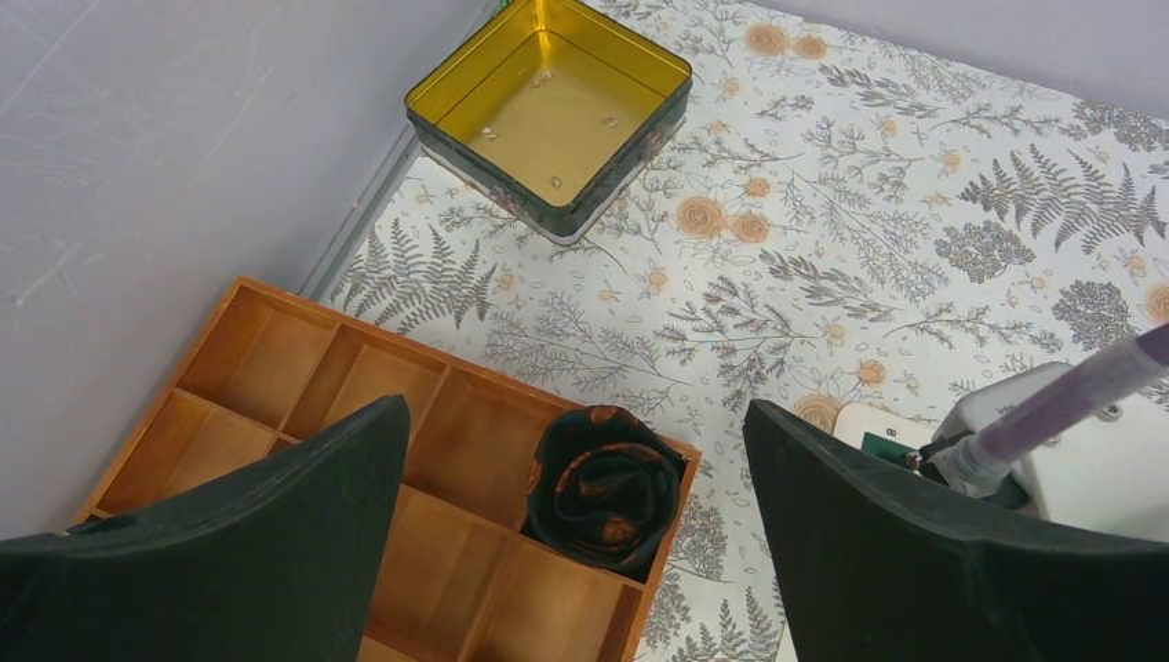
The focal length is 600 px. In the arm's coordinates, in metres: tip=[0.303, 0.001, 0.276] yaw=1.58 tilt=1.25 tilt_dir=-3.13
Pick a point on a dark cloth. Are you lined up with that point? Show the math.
Dark cloth: pixel (607, 468)
Spot straight below the gripper: (594, 505)
Gap right in the image ≈ 0.008 m
Gap up in the image ≈ 0.021 m
Image right, in the arm's axes = (cos(yaw), sin(yaw)) = (cos(1.58), sin(1.58)) = (-0.009, 1.000)
Image up, in the arm's axes = (-sin(yaw), cos(yaw)) = (-1.000, -0.009)
Move = gap right · image right + gap up · image up = 0.008 · (-0.009, 1.000) + 0.021 · (-1.000, -0.009) = (-0.021, 0.008) m
Goal = tip + move = (0.303, 0.001) + (-0.021, 0.008) = (0.282, 0.009) m
Length of the move = √((-0.021)² + 0.008²) = 0.022 m
Lined up (within 0.02 m)? 0.022 ≥ 0.02, so no
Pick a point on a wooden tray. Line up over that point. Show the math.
Wooden tray: pixel (484, 599)
Spot straight below the gripper: (594, 505)
Gap right in the image ≈ -0.064 m
Gap up in the image ≈ -0.052 m
Image right, in the arm's axes = (cos(yaw), sin(yaw)) = (cos(1.58), sin(1.58)) = (-0.009, 1.000)
Image up, in the arm's axes = (-sin(yaw), cos(yaw)) = (-1.000, -0.009)
Move = gap right · image right + gap up · image up = -0.064 · (-0.009, 1.000) + (-0.052) · (-1.000, -0.009) = (0.053, -0.064) m
Goal = tip + move = (0.303, 0.001) + (0.053, -0.064) = (0.356, -0.063) m
Length of the move = √(0.053² + (-0.064)²) = 0.083 m
Lined up before moving (within 0.02 m)? 0.083 ≥ 0.02, so no
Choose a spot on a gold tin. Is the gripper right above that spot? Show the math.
Gold tin: pixel (546, 111)
Spot straight below the gripper: (594, 505)
Gap right in the image ≈ -0.040 m
Gap up in the image ≈ 0.339 m
Image right, in the arm's axes = (cos(yaw), sin(yaw)) = (cos(1.58), sin(1.58)) = (-0.009, 1.000)
Image up, in the arm's axes = (-sin(yaw), cos(yaw)) = (-1.000, -0.009)
Move = gap right · image right + gap up · image up = -0.040 · (-0.009, 1.000) + 0.339 · (-1.000, -0.009) = (-0.339, -0.043) m
Goal = tip + move = (0.303, 0.001) + (-0.339, -0.043) = (-0.036, -0.042) m
Length of the move = √((-0.339)² + (-0.043)²) = 0.342 m
Lined up (within 0.02 m)? 0.342 ≥ 0.02, so no
